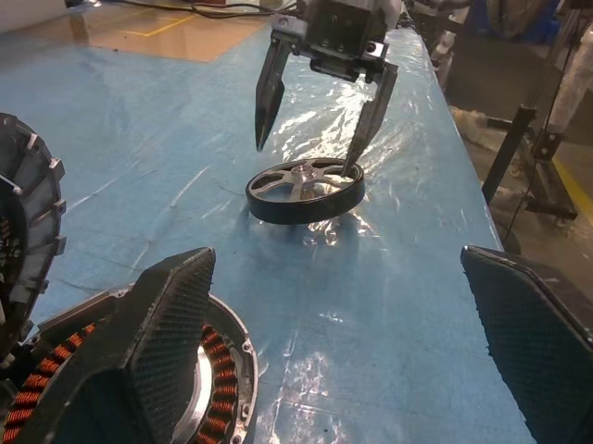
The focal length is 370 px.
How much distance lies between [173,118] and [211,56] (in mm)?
249

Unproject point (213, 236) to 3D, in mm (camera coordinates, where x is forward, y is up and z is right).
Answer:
(240, -8, -55)

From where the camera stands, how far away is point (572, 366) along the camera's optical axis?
0.064 m

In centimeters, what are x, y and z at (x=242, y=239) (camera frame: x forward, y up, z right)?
(24.1, -1.0, -3.6)

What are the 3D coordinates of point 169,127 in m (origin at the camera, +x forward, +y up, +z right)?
(0.363, 0.097, -0.127)

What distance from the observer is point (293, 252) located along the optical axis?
0.236 meters

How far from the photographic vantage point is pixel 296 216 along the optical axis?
0.737 ft

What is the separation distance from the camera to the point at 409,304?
0.207 m

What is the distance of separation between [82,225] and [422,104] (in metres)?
0.405

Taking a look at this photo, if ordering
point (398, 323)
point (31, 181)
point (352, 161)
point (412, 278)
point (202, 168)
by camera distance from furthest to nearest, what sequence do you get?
point (202, 168) → point (352, 161) → point (412, 278) → point (398, 323) → point (31, 181)

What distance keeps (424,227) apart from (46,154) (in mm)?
229

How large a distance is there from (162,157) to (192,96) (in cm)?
15.6

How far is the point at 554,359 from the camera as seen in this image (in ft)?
0.221

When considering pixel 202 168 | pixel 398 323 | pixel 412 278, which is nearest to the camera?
pixel 398 323

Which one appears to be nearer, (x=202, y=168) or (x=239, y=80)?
(x=202, y=168)

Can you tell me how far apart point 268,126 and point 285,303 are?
5.55 inches

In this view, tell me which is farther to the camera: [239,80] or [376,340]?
[239,80]

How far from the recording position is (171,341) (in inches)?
2.87

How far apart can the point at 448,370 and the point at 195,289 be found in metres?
0.144

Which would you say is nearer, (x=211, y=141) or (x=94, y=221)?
(x=94, y=221)

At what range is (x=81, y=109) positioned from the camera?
15.21 inches

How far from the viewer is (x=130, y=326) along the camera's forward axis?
0.064 meters

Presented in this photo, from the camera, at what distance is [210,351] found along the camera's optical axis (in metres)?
0.144
